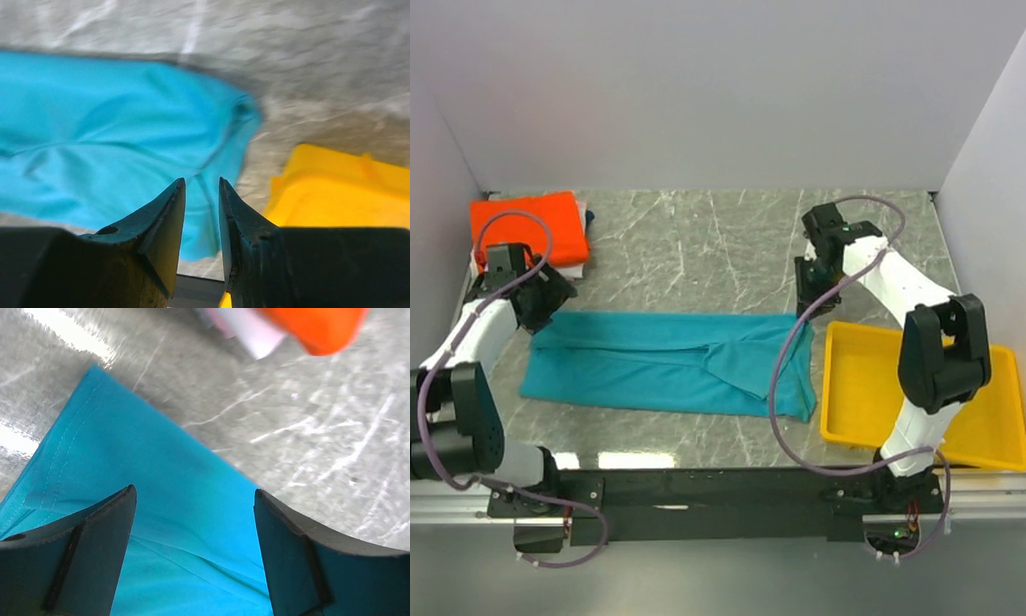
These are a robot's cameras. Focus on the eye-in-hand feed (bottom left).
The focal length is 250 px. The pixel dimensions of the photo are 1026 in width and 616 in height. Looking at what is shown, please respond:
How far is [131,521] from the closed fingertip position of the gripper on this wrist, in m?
0.039

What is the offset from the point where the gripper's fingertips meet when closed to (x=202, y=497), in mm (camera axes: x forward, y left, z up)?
(94, -4, -15)

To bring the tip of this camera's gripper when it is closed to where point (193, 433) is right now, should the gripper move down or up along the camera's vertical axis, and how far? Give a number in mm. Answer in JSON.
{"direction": "up", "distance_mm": 44}

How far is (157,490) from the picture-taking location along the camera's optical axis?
0.221m

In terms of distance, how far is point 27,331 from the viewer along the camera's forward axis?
0.151m

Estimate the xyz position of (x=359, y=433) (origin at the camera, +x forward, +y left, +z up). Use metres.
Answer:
(0.323, -0.202, 0.039)

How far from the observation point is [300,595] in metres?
0.078

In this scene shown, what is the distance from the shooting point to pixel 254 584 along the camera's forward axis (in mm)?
316

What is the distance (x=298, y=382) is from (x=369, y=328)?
0.109m

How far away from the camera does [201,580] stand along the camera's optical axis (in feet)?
0.925

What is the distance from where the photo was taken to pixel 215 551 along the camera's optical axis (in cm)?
27.2

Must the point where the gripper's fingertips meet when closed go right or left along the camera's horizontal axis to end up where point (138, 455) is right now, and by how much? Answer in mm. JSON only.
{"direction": "left", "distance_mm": 47}

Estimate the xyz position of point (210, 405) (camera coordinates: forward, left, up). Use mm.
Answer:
(219, -6, 50)

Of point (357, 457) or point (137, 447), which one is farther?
point (357, 457)

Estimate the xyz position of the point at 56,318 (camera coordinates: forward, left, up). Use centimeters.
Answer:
(15.5, 9.2, 9.0)

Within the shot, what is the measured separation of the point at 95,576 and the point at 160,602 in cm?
19.9

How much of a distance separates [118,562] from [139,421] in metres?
0.110

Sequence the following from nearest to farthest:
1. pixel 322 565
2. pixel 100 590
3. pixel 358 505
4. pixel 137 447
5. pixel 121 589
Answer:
pixel 322 565 → pixel 100 590 → pixel 137 447 → pixel 121 589 → pixel 358 505

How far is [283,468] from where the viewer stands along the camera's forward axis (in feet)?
0.929

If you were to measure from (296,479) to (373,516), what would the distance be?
0.215 metres

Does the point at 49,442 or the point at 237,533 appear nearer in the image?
the point at 49,442

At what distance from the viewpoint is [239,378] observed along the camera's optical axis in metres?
0.223

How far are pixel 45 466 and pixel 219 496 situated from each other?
0.499ft

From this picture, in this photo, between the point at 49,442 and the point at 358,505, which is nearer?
the point at 49,442

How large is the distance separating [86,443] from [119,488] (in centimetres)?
4.5

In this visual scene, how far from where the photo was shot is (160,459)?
0.213 metres

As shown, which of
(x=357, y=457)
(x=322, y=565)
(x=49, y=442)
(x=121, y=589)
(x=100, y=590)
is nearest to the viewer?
(x=322, y=565)
